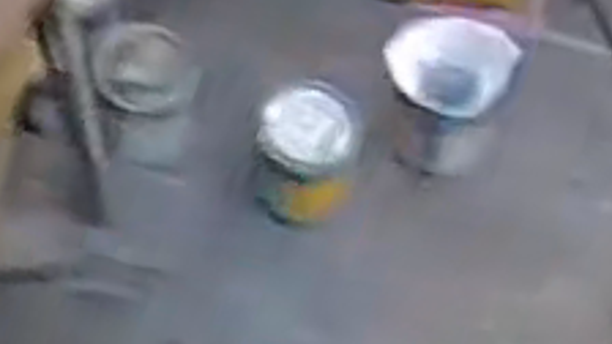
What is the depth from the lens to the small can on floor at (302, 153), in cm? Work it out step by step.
Edges: (307, 80), (307, 225)
True span across the view ≈ 14.5 cm
Apparent span = 225 − 80 = 145 px
Focal length ≈ 1540 px
Depth = focal length × true span / apparent span = 1540 × 14.5 / 145 = 154.0 cm
